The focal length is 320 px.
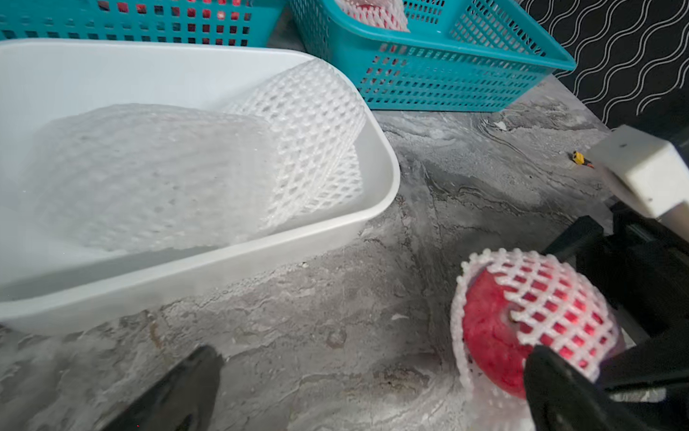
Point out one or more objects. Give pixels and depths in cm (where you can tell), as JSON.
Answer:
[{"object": "apple", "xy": [488, 327]}, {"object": "white tub", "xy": [124, 292], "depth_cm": 15.1}]

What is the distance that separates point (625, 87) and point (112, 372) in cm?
82.4

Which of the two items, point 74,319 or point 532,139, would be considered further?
point 532,139

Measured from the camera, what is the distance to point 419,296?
255mm

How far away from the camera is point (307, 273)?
0.786ft

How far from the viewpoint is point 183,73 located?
0.785 ft

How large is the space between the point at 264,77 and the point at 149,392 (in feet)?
0.761

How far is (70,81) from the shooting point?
8.61 inches

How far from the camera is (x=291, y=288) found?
23.1cm

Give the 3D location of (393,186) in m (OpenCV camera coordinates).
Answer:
(0.035, -0.020, 0.219)

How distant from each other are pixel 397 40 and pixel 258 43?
0.124 meters

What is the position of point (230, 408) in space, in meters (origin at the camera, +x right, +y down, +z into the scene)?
(-0.061, 0.097, 0.189)

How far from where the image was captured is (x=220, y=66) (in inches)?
9.64

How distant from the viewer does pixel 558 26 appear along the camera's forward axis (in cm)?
63.3

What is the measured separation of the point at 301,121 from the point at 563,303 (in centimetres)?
18.1

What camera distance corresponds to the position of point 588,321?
14.8 centimetres

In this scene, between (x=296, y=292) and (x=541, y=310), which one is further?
(x=296, y=292)

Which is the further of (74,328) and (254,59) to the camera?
(254,59)
